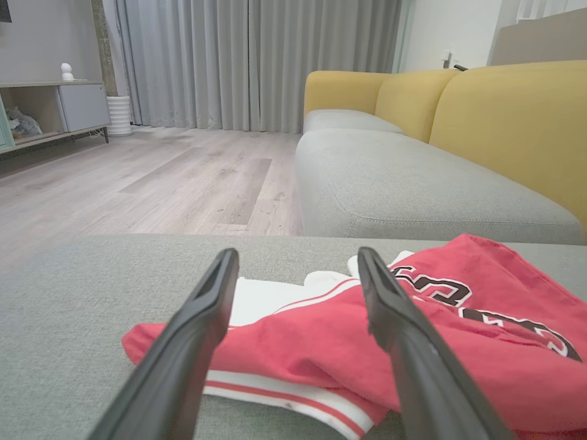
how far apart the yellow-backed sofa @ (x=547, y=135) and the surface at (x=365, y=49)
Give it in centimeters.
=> approximately 295.4 centimeters
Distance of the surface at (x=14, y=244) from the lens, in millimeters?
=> approximately 1044 millimeters
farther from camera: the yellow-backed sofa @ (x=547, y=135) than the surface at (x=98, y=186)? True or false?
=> false
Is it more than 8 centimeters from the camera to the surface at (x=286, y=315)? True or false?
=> true
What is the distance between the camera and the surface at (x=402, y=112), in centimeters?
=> approximately 191.7 centimeters
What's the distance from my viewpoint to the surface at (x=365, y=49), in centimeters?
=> approximately 326.9 centimeters
